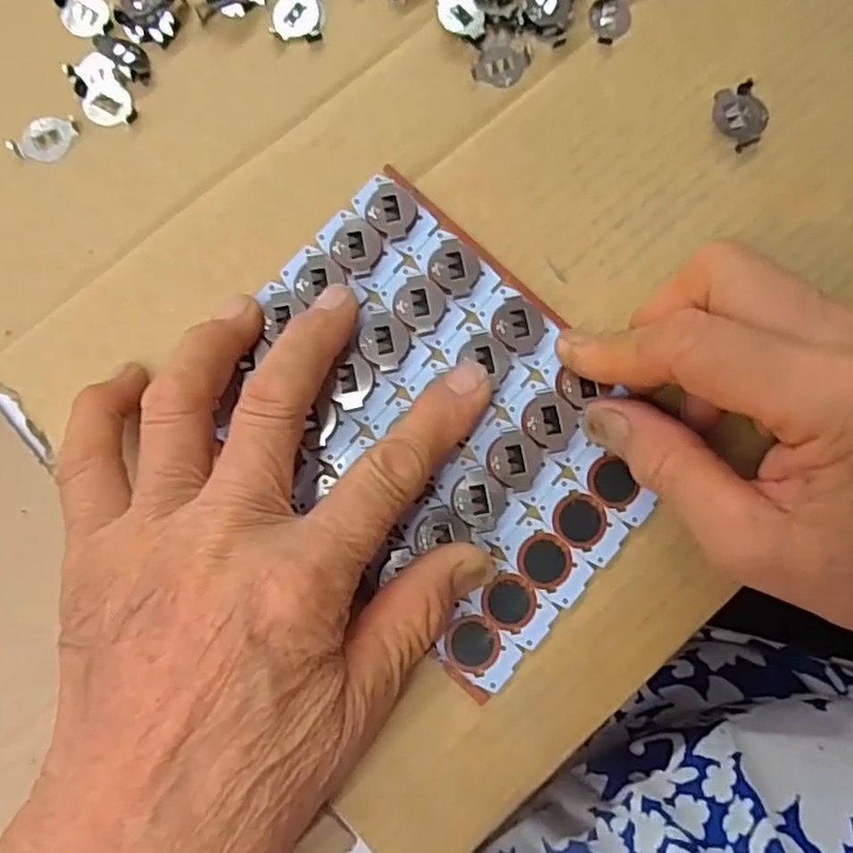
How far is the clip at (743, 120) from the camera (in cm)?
24.7
